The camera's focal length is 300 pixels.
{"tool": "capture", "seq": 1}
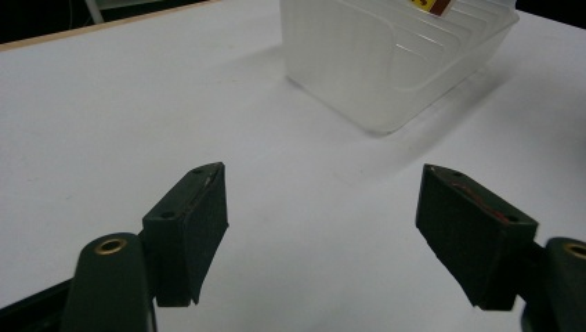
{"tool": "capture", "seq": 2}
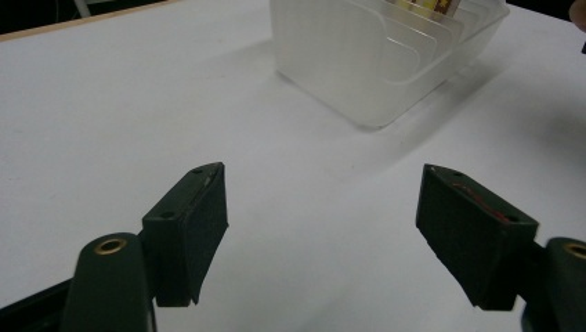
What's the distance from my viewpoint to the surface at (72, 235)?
6.8in
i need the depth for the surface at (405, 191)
8.2in
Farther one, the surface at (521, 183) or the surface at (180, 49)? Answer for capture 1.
the surface at (180, 49)
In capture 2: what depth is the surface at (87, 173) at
8.0in
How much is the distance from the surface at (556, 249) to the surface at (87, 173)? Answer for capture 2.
9.5in
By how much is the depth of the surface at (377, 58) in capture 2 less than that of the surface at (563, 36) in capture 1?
8.4in
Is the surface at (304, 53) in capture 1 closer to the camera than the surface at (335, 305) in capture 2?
nope
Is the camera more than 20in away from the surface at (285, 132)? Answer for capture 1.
nope
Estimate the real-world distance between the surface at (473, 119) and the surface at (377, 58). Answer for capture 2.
5.2in
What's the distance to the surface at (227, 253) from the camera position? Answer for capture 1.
6.9in
